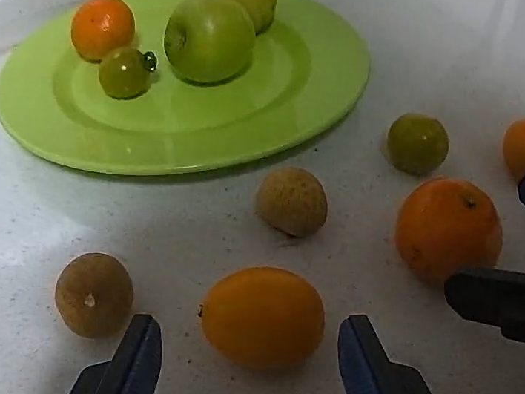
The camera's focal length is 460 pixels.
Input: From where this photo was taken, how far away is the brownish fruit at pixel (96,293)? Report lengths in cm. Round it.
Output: 14 cm, roughly.
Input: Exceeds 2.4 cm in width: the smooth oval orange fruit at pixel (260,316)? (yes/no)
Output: yes
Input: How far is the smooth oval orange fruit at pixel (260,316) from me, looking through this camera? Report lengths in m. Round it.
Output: About 0.13 m.
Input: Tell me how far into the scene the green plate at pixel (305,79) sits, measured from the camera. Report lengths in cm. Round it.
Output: Around 24 cm.
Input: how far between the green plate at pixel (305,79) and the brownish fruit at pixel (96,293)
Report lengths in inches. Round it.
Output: My estimate is 7 in.
